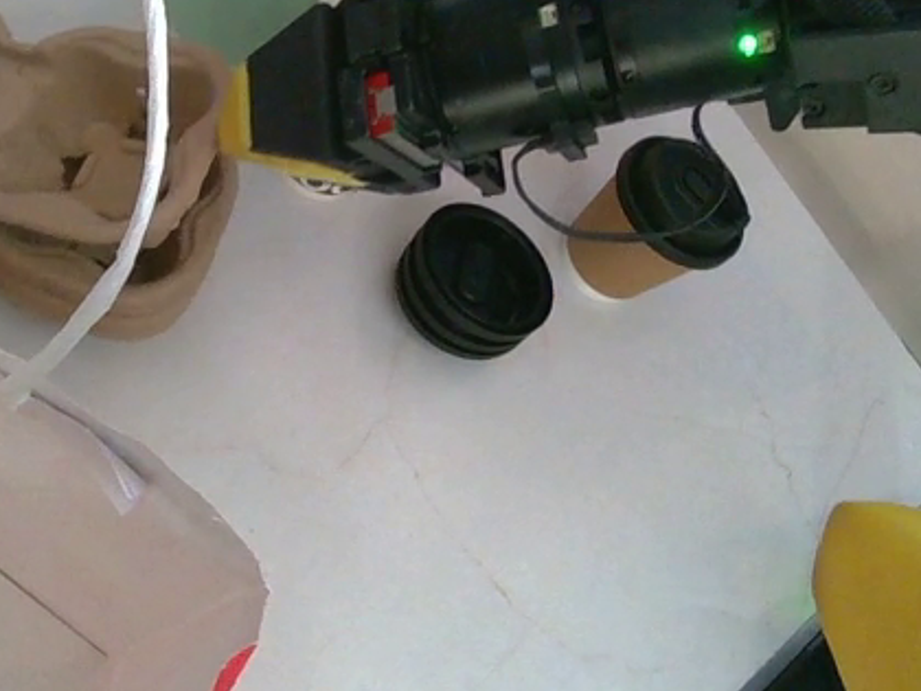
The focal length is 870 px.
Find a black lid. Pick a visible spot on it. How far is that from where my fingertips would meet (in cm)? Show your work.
Where the fingertips would meet: pixel (384, 550), depth ~ 9.4 cm
Black lid: pixel (472, 279), depth ~ 51.5 cm
Forward = object depth - fingertip depth = 51.5 - 9.4 = 42.1 cm
Right of the fingertips ~ 6.0 cm
Down from the fingertips ~ -0.5 cm
Total distance = sqrt(forward**2 + right**2 + down**2) = sqrt(42.1**2 + 6.0**2 + (-0.5)**2) = 42.5 cm
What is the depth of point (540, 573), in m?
0.476
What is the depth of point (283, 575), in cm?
42.5
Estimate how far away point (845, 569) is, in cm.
8.9
